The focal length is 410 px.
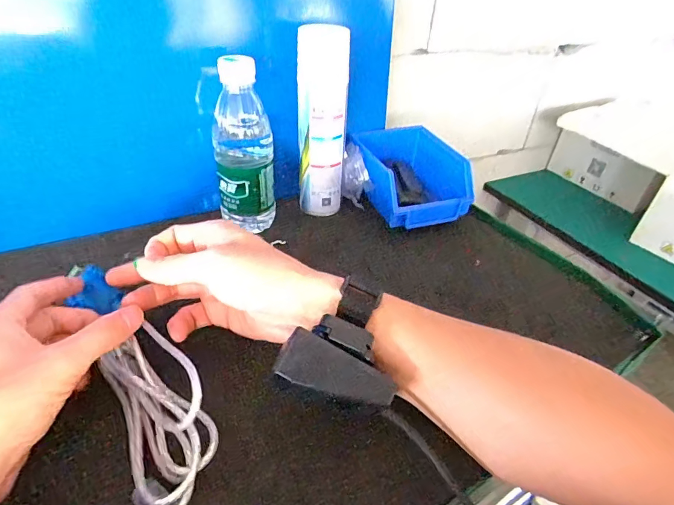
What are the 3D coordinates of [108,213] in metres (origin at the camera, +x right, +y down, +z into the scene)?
(-0.260, -0.044, 0.470)

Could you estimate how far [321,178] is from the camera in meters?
0.469

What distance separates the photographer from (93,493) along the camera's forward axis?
260 mm

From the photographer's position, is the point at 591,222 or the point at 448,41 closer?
the point at 591,222

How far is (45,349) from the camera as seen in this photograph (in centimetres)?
23.6

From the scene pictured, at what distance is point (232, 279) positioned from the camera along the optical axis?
273mm

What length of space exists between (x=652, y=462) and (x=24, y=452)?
32.8 cm

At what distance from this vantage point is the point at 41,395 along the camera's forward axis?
0.227 meters

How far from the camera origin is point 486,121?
1.046 metres

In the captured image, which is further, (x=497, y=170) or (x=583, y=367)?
(x=497, y=170)

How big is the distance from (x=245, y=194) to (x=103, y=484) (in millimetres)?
271

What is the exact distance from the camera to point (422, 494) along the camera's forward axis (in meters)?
0.287

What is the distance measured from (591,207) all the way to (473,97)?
0.451m

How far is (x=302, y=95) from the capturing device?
42.4 cm

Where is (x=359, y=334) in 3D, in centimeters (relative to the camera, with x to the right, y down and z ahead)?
(1.3, 5.0, 25.3)

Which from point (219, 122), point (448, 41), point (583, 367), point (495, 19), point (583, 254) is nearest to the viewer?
point (583, 367)

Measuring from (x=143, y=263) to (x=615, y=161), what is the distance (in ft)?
2.741

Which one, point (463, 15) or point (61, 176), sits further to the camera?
point (463, 15)

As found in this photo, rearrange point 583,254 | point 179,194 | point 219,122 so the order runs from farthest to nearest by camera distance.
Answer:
1. point 583,254
2. point 179,194
3. point 219,122

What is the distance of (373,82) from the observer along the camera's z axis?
51.6 cm

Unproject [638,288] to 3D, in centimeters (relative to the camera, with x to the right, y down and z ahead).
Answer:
(46.7, 5.7, 64.0)

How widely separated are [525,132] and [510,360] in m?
0.782

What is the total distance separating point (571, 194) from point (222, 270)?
777 mm
